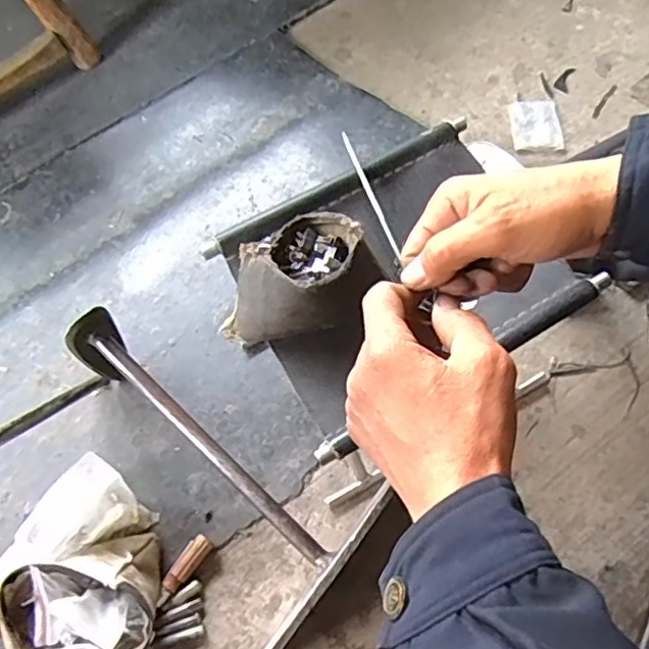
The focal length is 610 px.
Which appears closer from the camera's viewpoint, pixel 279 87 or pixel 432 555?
pixel 432 555

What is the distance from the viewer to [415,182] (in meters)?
0.616

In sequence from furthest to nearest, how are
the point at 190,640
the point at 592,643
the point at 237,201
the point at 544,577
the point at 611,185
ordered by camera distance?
1. the point at 237,201
2. the point at 190,640
3. the point at 611,185
4. the point at 544,577
5. the point at 592,643

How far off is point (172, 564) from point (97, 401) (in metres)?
0.217

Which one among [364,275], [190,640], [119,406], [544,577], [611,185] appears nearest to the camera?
[544,577]

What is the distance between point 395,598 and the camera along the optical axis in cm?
28.7

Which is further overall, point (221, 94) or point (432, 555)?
point (221, 94)

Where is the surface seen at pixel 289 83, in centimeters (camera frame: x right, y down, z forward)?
(-5.5, -37.7, 96.0)

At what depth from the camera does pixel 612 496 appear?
26.88 inches

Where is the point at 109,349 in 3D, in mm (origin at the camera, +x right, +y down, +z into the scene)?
(-226, 26, 647)

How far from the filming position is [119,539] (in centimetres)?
63.7

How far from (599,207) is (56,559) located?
1.888ft

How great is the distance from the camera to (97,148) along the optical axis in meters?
0.899

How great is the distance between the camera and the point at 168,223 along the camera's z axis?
0.847 m

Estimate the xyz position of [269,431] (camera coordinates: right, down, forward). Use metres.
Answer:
(-0.064, 0.125, 0.720)

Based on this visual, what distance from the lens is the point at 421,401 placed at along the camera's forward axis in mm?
305

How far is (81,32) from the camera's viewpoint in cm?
90.6

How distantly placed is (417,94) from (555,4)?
0.309 m

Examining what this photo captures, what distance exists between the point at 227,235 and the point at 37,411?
0.249 m

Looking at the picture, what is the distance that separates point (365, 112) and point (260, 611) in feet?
2.308

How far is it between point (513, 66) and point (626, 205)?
763 mm

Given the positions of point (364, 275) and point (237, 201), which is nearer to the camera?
point (364, 275)

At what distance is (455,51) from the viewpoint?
0.999 metres
